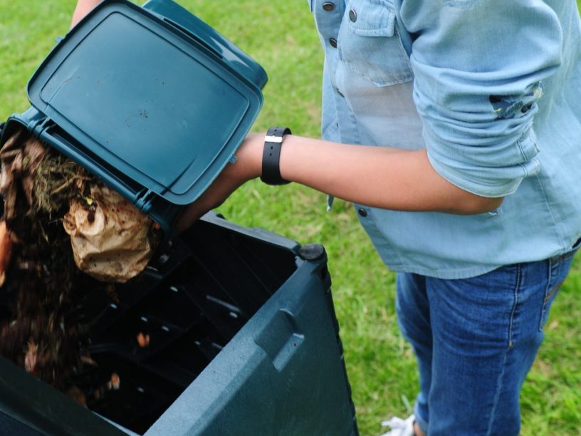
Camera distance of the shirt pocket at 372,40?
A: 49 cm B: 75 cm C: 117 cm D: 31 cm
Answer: C
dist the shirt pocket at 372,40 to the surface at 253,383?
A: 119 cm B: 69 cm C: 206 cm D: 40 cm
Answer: D
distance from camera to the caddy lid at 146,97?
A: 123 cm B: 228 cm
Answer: A
